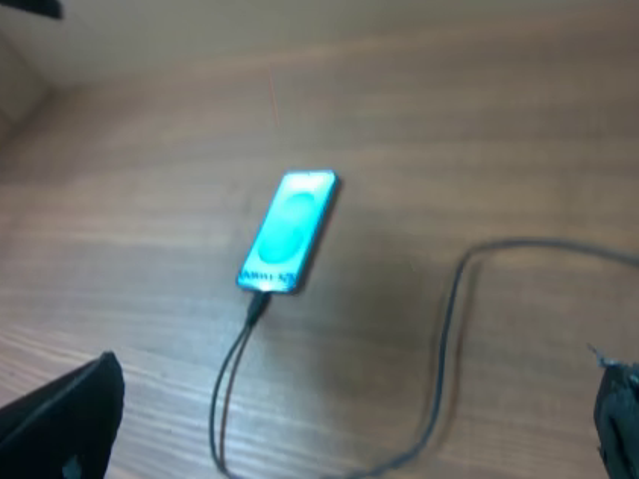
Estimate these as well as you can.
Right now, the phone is 397 millimeters from the gripper tips.
